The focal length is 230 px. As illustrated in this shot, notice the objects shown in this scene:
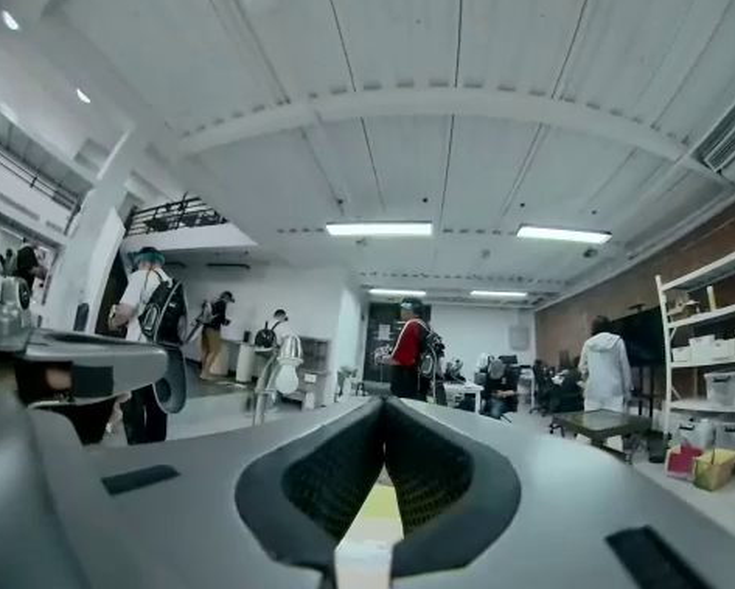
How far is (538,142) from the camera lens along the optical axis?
1.452 metres

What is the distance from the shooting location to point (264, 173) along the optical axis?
2.360 meters

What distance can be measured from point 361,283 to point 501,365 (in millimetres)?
3682

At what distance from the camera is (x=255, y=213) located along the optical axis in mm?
3208

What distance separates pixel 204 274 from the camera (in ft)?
16.807

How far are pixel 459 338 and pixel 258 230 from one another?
4.680 m

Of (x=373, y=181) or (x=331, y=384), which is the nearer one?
(x=373, y=181)

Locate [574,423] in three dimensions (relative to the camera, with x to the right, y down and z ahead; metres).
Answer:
(1.523, 0.994, 1.262)

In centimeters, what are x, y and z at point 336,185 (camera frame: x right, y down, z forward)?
(-36.1, -121.4, 248.2)

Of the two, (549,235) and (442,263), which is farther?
(442,263)

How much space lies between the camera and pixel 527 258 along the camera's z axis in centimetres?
345.3

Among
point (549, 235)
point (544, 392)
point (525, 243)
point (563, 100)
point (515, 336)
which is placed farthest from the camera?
point (515, 336)

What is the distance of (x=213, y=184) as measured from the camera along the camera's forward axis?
96.97 inches

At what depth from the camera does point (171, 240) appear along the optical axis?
4364 mm

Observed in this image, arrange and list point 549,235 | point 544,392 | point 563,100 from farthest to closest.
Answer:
point 544,392
point 549,235
point 563,100

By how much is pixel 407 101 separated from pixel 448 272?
3.692 metres

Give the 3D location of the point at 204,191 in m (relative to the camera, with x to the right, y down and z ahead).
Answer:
(-2.019, -1.230, 2.455)

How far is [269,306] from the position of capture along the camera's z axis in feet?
15.466

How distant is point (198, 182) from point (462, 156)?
2898 millimetres

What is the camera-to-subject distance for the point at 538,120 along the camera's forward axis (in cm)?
110.3

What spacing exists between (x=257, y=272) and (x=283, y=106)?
399.7 centimetres

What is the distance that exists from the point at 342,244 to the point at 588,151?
3508mm

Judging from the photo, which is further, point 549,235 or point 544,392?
point 544,392
